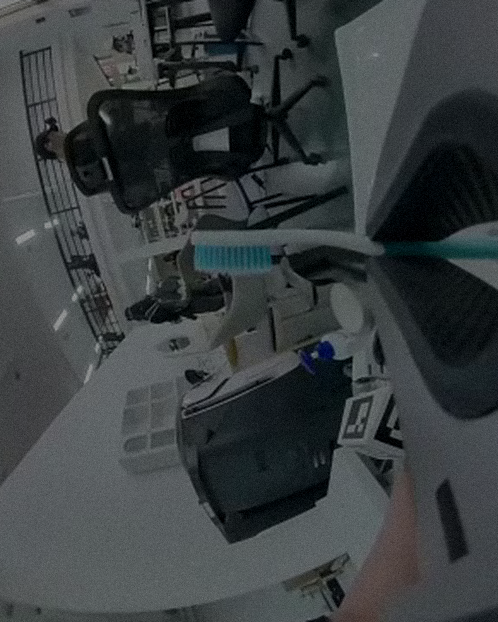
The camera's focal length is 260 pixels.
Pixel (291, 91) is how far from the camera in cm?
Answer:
108.9 centimetres.
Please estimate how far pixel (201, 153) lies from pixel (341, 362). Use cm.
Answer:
130.6 centimetres.
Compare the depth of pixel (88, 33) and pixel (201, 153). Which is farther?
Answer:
Pixel (88, 33).
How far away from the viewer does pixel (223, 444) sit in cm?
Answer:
120.8 centimetres.
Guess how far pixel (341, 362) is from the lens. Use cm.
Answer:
146.1 centimetres.
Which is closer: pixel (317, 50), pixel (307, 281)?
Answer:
Pixel (307, 281).
